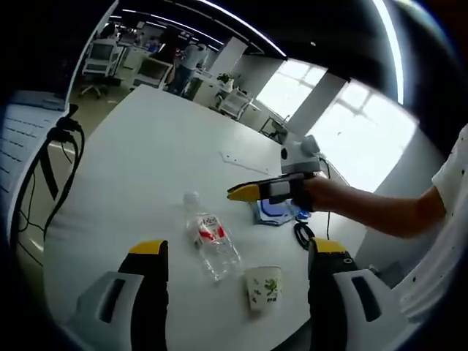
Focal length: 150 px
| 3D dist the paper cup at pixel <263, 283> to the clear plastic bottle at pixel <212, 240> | 11.4 cm |
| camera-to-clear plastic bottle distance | 22.4 cm |
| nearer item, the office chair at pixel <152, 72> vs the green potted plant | The office chair |
